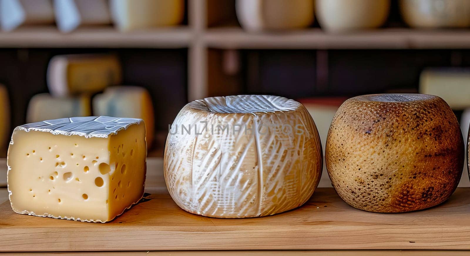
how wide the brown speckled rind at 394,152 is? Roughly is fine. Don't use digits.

one hundred seventy-five millimetres

